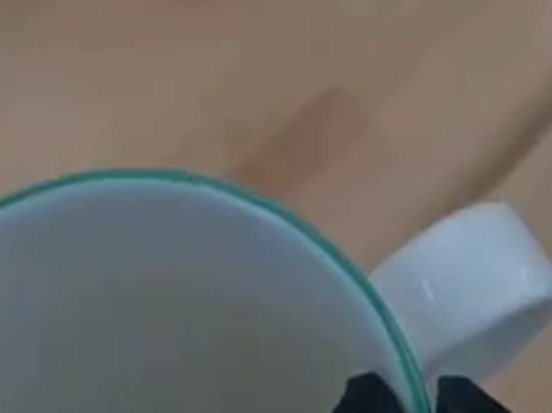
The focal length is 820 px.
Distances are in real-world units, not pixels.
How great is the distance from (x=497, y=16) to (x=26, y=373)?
0.968 ft

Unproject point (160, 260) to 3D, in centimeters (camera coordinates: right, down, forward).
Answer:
(-1.6, 0.8, 11.9)

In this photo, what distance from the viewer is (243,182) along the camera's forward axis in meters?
0.310

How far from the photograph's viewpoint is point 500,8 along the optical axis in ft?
1.190

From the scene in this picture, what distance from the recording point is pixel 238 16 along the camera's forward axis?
0.329 meters

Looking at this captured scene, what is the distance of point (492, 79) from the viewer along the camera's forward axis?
35.1 centimetres

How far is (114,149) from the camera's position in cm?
30.2

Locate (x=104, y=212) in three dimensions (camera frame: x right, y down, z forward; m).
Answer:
(-0.024, 0.001, 0.117)

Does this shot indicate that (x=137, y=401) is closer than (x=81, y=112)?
Yes

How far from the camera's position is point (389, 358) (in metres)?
0.100

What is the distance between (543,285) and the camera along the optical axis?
0.124 meters

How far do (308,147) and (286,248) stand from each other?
0.699 ft

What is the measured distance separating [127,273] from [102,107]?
0.195m

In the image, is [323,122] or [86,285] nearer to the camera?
[86,285]

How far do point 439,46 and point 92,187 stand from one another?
0.851 feet

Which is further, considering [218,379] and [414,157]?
[414,157]

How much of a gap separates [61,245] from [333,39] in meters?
0.236

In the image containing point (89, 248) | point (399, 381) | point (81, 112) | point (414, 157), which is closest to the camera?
point (399, 381)

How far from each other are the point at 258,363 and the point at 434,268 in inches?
1.19

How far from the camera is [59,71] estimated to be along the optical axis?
0.305 m

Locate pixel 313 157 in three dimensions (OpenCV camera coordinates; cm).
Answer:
(1.5, -1.9, 32.0)

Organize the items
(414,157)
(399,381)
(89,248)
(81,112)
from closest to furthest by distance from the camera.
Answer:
(399,381), (89,248), (81,112), (414,157)

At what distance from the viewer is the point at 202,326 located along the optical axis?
0.120 metres
